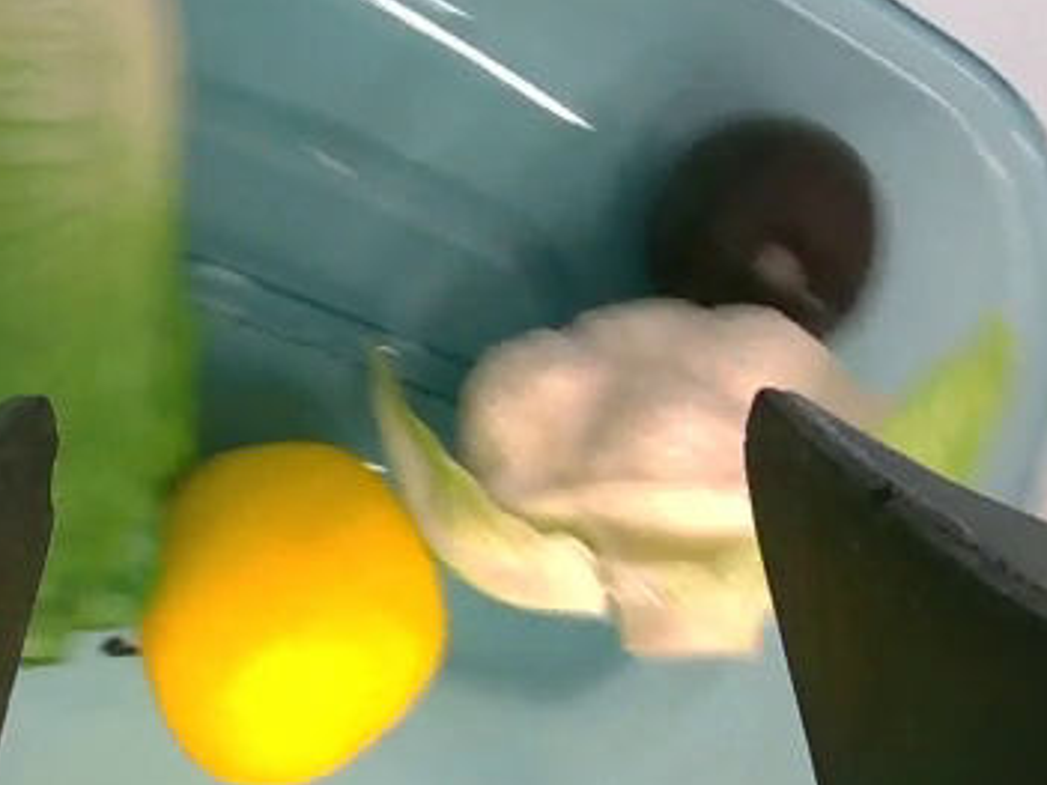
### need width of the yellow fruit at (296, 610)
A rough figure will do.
7 cm

